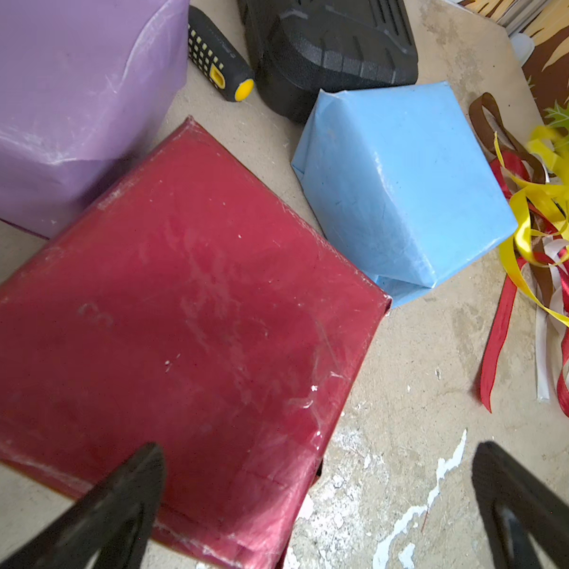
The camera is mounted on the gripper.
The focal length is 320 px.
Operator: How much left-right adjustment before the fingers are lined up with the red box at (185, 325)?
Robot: Left: 5.4 centimetres.
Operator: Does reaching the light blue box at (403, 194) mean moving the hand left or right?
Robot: Right.
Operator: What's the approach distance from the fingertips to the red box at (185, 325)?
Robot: ~4.2 centimetres.
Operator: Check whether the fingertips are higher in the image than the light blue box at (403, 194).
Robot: No.
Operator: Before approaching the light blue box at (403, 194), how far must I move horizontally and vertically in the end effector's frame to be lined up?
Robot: Right: 5.1 centimetres and up: 4.3 centimetres.
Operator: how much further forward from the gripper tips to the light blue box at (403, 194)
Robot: ~14.2 centimetres.
